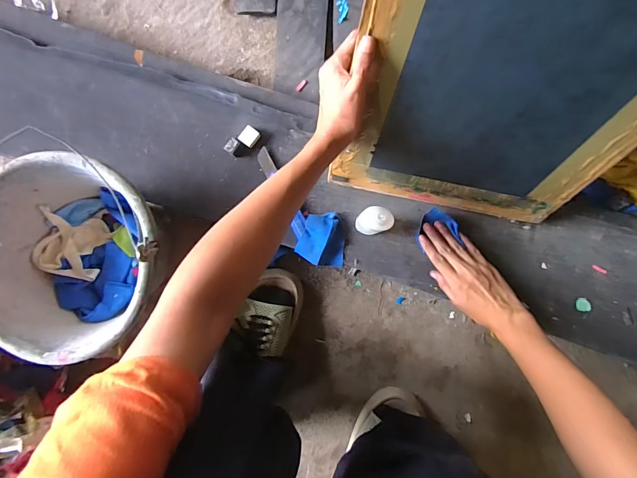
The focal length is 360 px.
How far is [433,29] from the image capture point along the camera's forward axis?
0.992 ft

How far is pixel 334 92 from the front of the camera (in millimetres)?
359

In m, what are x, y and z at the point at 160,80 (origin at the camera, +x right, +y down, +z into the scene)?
(-0.237, -0.238, 0.534)

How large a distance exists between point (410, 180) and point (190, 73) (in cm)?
36.7

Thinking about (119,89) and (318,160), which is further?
(119,89)

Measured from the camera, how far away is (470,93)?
34.8 cm

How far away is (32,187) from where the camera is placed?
47.6cm

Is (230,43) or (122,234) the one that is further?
(230,43)

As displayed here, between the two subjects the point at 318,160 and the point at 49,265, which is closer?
the point at 318,160

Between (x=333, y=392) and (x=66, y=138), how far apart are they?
1.885 feet

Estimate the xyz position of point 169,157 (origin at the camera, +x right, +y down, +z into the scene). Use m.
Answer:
(-0.221, -0.121, 0.530)

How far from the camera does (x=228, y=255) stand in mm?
282

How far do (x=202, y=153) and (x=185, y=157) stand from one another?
0.088 feet

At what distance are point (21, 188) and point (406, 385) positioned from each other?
0.624m

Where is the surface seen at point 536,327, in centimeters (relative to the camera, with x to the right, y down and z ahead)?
(25.0, 10.1, 40.9)

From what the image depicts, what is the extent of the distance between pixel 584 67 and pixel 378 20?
18.4cm

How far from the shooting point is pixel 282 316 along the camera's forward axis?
53.3 centimetres

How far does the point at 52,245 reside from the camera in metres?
0.530

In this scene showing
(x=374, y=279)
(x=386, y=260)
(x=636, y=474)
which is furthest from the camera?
(x=374, y=279)

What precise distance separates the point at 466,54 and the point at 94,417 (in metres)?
0.383

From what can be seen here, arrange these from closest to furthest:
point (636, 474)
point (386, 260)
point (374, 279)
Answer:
point (636, 474) → point (386, 260) → point (374, 279)

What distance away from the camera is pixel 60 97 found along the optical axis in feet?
1.784

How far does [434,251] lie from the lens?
500 millimetres
